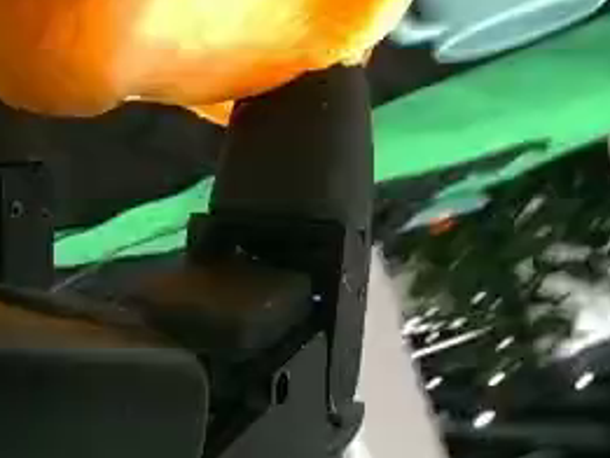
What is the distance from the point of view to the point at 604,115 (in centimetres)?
95.4

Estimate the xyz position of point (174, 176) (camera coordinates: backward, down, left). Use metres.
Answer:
(-0.736, -0.043, 0.106)

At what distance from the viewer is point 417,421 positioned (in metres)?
2.436

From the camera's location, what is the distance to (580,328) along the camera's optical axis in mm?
4052

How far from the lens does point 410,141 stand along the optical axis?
0.829 m

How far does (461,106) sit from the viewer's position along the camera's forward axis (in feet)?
2.726

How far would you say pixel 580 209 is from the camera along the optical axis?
13.112ft

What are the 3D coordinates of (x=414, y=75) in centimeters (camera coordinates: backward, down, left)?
(-81.9, -13.7, -9.6)

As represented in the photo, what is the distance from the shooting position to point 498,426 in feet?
15.159

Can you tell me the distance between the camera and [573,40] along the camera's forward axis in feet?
2.803

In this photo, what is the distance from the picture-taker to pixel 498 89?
33.05 inches

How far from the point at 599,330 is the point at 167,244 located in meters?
3.495

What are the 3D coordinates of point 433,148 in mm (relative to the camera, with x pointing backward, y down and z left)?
(-864, -76, -117)
